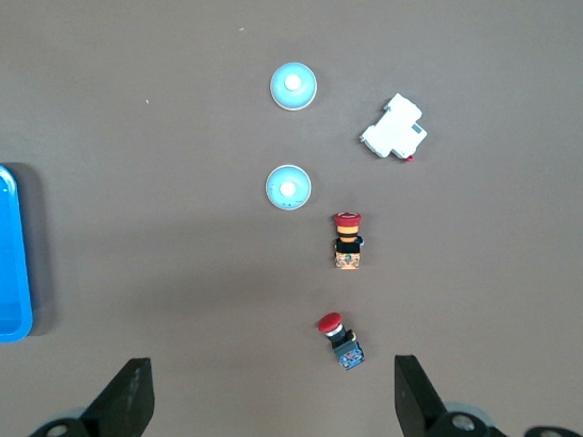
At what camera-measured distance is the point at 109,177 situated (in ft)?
1.974

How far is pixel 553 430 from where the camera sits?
97mm

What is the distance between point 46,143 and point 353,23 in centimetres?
46.9

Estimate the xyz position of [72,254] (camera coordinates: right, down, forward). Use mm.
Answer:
(-327, 54, 621)

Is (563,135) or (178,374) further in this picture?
(178,374)

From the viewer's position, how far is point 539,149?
56.8cm

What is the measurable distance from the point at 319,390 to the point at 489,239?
0.342 meters

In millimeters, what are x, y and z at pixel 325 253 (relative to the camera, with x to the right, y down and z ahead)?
(49, 51, 603)

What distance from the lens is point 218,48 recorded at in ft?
1.871

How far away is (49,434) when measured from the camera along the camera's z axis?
10.3 cm

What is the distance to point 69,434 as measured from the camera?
0.104 metres

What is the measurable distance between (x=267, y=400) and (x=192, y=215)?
0.308m

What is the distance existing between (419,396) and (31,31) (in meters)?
0.686

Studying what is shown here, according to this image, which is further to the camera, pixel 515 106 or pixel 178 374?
pixel 178 374

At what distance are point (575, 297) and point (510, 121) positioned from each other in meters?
0.278

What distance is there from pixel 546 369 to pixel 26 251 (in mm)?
806

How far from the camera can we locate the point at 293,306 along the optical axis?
2.023 feet

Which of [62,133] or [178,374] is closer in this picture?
[62,133]

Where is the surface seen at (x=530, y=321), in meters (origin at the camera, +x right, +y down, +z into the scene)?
(0.357, 0.154, 0.604)

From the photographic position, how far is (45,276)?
0.628m

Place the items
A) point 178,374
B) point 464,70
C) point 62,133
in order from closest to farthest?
point 464,70 → point 62,133 → point 178,374

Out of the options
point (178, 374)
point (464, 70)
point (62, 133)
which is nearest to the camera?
point (464, 70)

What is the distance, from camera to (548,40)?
1.794ft
